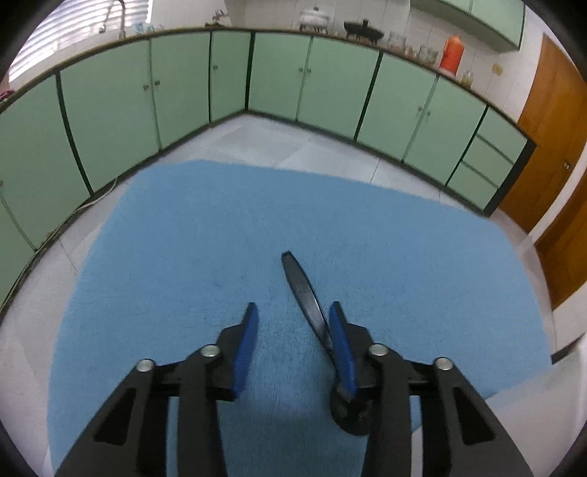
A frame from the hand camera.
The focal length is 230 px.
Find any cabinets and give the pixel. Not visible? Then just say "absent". x=279, y=77
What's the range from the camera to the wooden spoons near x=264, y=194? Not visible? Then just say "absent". absent
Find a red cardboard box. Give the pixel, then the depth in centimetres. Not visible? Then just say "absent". absent
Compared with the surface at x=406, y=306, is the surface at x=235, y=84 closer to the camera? No.
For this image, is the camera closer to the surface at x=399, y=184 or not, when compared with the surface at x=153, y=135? No.
